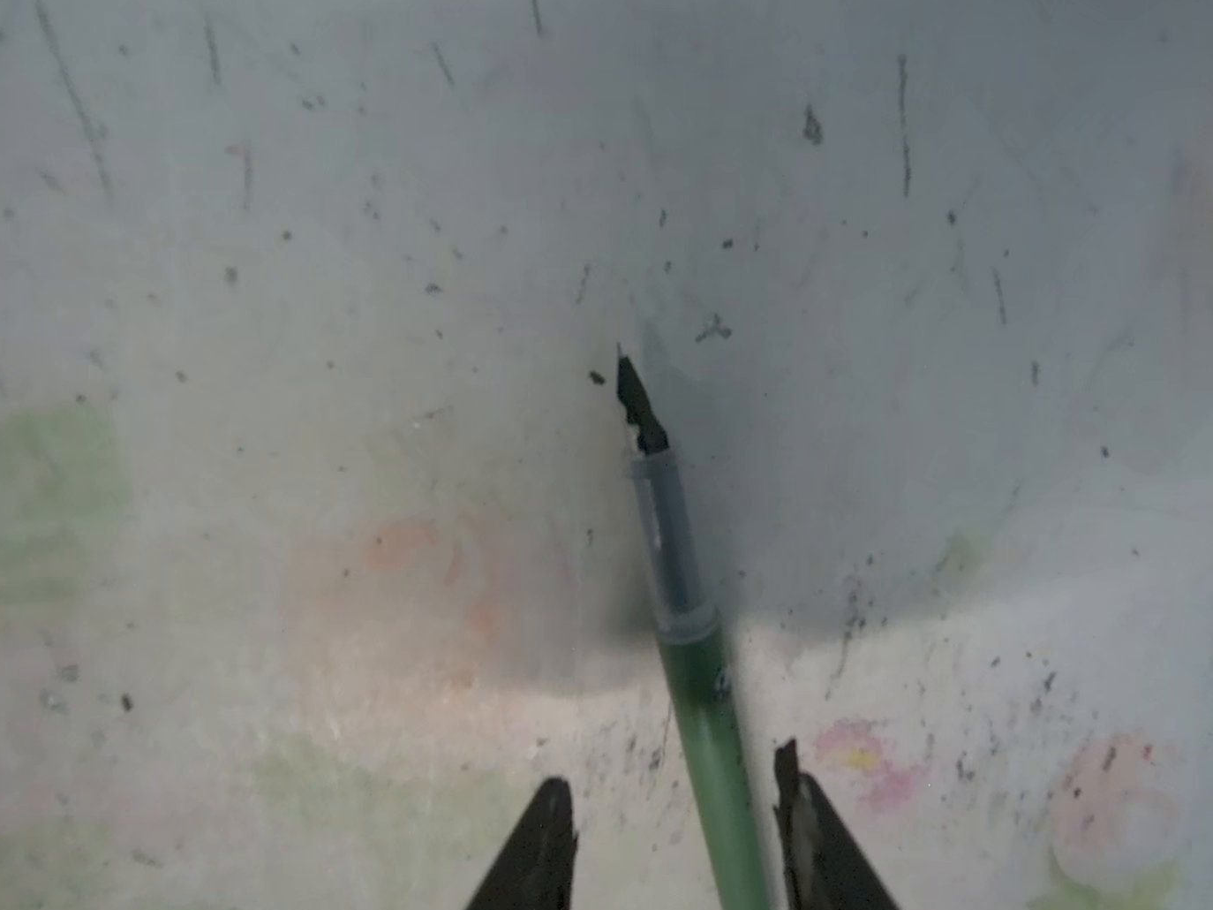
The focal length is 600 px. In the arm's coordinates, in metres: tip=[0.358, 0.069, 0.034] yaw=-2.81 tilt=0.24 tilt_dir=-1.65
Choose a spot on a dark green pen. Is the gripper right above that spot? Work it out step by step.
Dark green pen: pixel (687, 617)
Going straight down, the gripper lands at: (652, 718)
Error right in the picture ≈ 0.006 m
Error up in the picture ≈ 0.023 m
Picture right, in the arm's axes = (cos(yaw), sin(yaw)) = (cos(-2.81), sin(-2.81)) = (-0.946, -0.326)
Picture up, in the arm's axes = (-sin(yaw), cos(yaw)) = (0.326, -0.946)
Move = error right × picture right + error up × picture up = 0.006 × (-0.946, -0.326) + 0.023 × (0.326, -0.946) = (0.002, -0.024) m
New position = tip + move = (0.358, 0.069) + (0.002, -0.024) = (0.360, 0.045) m
Distance to move = √(0.002² + (-0.024)²) = 0.024 m
Lined up (within 0.02 m)? 0.024 ≥ 0.02, so no
